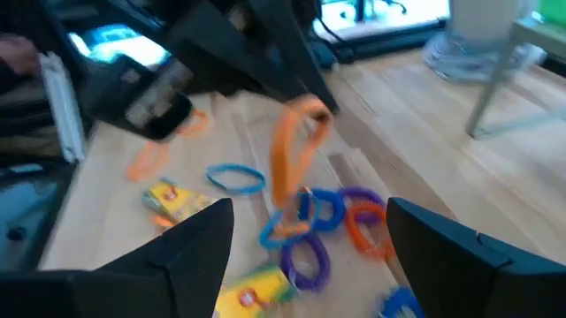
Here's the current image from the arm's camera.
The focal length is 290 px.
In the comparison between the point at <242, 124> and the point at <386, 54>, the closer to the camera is the point at <242, 124>.
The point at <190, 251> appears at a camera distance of 7 cm.
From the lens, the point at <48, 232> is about 31 cm away.
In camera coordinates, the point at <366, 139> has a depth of 38 cm.
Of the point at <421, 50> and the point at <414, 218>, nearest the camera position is the point at <414, 218>.
